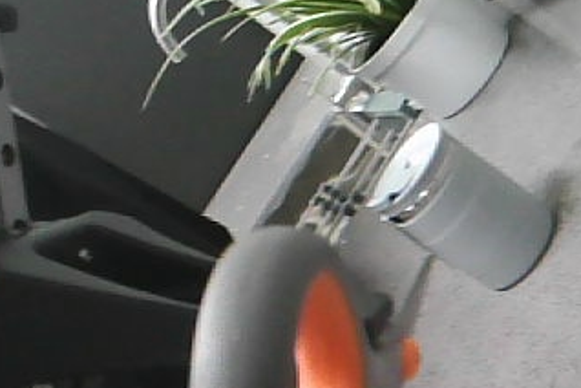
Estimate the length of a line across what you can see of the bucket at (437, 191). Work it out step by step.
True span: about 14.7 cm
Edges: (391, 157), (534, 262)
Span in pixels = sqrt((534 - 391)^2 + (262 - 157)^2) = 177 px
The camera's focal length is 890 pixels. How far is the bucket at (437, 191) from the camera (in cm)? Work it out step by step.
Distance = focal length * true span / span in pixels = 890 * 14.7 / 177 = 73.9 cm
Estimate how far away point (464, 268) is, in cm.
73.6
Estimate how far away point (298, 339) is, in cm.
10.3
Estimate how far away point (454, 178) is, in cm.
69.3
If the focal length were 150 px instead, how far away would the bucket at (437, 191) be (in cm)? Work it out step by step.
Distance = focal length * true span / span in pixels = 150 * 14.7 / 177 = 12.5 cm
